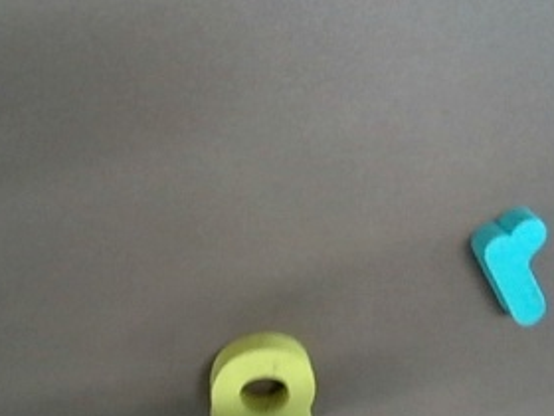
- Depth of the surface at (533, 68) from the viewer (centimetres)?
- Roughly 17.0 centimetres
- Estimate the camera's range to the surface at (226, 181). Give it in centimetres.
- Roughly 16.8 centimetres
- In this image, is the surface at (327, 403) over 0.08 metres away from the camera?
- Yep
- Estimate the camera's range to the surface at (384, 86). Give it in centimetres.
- Roughly 16.6 centimetres
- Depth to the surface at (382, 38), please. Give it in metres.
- Roughly 0.163 metres
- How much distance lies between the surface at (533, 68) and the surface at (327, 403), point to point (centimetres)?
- Roughly 9.3 centimetres
